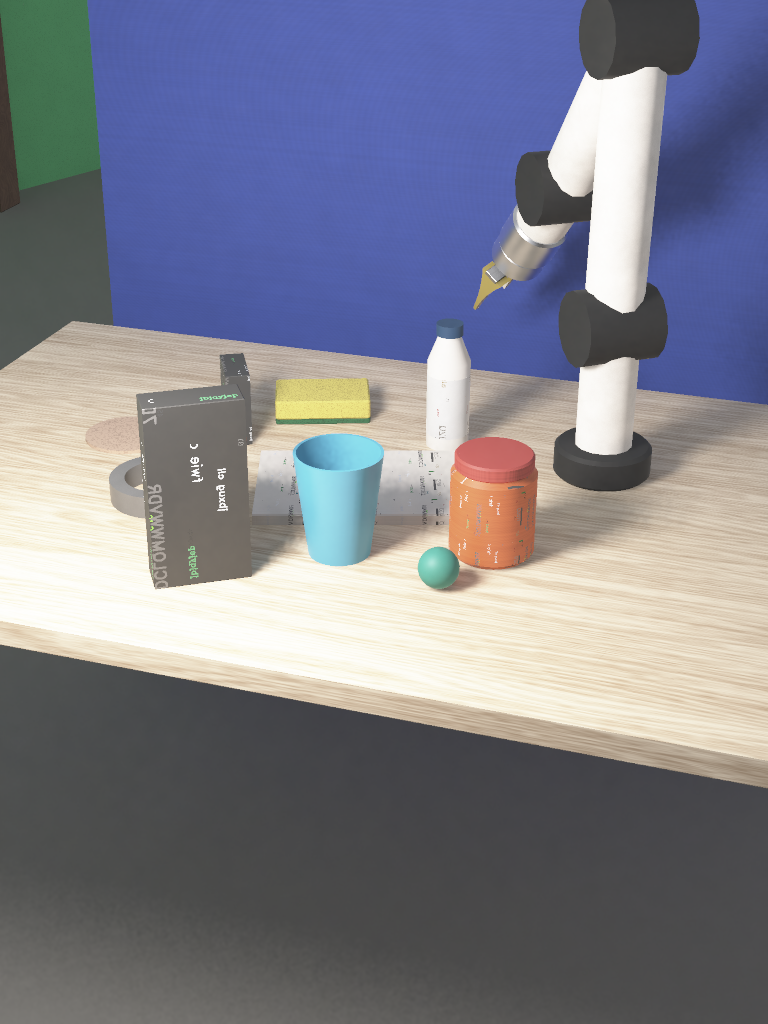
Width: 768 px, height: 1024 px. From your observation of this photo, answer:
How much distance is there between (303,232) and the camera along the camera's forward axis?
2.08 metres

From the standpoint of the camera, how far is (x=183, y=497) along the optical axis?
1401 millimetres

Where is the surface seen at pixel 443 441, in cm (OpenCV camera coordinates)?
(6.7, -7.9, 170.9)

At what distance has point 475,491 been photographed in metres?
1.43

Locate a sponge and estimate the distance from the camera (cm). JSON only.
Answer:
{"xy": [322, 401], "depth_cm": 177.0}

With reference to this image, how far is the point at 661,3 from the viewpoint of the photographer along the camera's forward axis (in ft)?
4.65

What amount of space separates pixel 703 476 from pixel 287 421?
0.48 metres

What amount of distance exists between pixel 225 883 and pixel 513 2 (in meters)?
1.17

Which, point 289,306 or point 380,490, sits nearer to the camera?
point 380,490

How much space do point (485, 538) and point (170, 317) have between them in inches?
35.68

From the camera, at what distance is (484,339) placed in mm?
2066

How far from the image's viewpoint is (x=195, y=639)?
4.453 feet

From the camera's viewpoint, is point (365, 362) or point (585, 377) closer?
point (585, 377)

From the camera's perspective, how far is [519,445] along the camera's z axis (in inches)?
57.90

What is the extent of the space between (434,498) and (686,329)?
0.56m

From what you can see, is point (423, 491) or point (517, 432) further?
point (517, 432)

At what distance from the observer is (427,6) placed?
6.213 feet

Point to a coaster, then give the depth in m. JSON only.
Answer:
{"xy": [115, 436], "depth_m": 1.738}

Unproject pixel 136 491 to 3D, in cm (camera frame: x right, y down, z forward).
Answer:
(-25.5, -2.1, 156.7)
